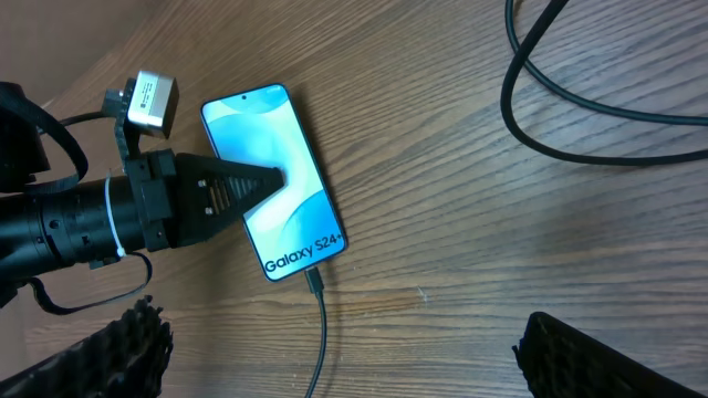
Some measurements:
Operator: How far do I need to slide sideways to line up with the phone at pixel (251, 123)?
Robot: 3.3 inches left
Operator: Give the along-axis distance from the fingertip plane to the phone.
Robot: about 8.9 inches
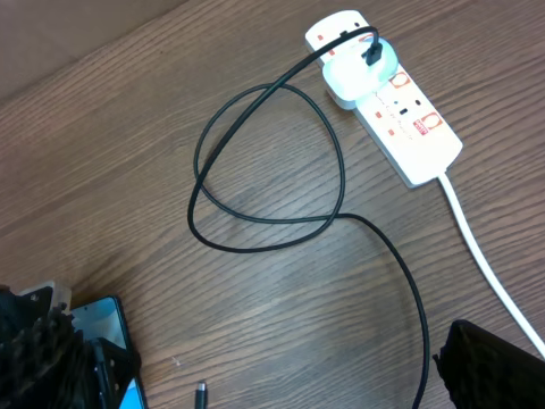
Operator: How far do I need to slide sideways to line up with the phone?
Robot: 7.4 inches left
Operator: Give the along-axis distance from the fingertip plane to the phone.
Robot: about 9.5 inches
